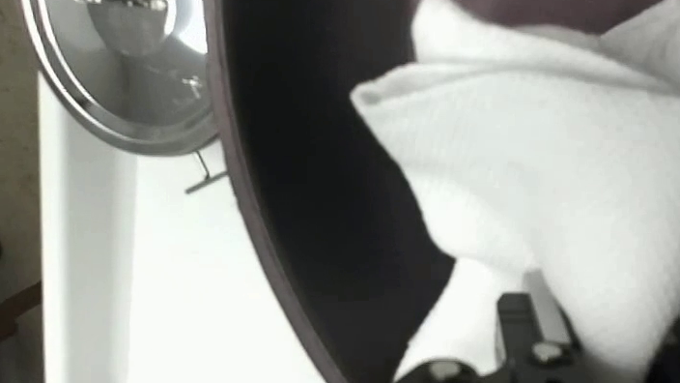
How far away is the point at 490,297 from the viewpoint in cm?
16.7

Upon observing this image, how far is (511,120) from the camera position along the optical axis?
0.150m

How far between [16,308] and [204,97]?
1.462 meters

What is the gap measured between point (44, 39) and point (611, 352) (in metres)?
0.221

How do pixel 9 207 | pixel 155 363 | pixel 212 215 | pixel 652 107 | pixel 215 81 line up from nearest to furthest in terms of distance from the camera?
pixel 652 107 < pixel 215 81 < pixel 212 215 < pixel 155 363 < pixel 9 207

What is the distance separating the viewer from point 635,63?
15.4 centimetres

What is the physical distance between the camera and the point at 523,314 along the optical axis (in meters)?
0.145

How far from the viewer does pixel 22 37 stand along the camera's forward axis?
159.3cm

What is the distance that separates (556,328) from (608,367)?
12 millimetres

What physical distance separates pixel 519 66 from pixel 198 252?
0.638ft

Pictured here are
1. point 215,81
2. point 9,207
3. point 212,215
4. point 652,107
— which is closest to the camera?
point 652,107

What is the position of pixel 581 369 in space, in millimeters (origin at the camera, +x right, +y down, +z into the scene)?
(42, 31, 118)

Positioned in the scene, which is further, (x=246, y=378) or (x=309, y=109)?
(x=246, y=378)

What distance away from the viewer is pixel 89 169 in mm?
314

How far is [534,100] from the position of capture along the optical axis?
145 millimetres

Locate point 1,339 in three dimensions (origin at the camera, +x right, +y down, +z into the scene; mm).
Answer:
(-828, 373, 1882)

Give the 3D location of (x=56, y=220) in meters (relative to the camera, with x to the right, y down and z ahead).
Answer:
(-0.117, 0.013, 0.319)

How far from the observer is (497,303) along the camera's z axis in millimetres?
150

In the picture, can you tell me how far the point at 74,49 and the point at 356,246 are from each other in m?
0.119

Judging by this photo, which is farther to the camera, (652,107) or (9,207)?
(9,207)

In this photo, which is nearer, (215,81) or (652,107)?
(652,107)

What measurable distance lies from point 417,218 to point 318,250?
0.119 ft

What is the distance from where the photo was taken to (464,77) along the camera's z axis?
0.508 ft
